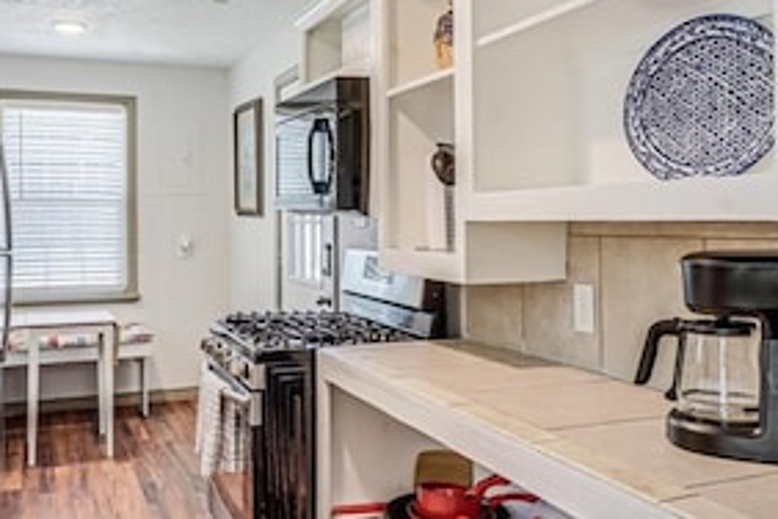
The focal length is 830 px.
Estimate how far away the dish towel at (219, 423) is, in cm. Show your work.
Opposite edges: (213, 371), (208, 478)
Physical size: about 35.5 cm
Size in the image = sqrt((213 - 208)^2 + (478 - 371)^2) = 107 px
Depth = focal length * physical size / size in the image = 830 * 35.5 / 107 = 275.4 cm
